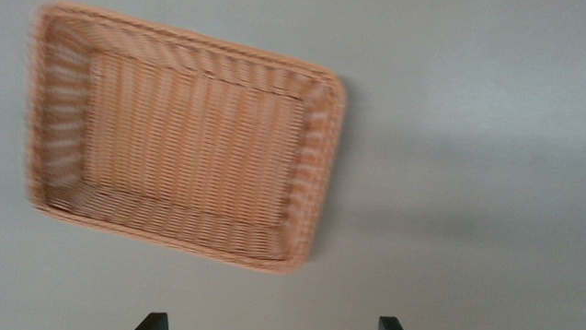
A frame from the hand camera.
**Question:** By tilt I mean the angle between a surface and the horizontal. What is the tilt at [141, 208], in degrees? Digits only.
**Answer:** 63

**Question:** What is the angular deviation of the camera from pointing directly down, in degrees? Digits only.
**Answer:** 9

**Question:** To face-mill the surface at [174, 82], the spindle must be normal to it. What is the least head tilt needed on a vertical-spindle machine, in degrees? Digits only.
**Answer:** 2

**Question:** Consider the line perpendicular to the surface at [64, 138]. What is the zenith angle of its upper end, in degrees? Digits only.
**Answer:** 66

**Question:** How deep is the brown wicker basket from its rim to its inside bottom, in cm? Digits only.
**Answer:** 5.8

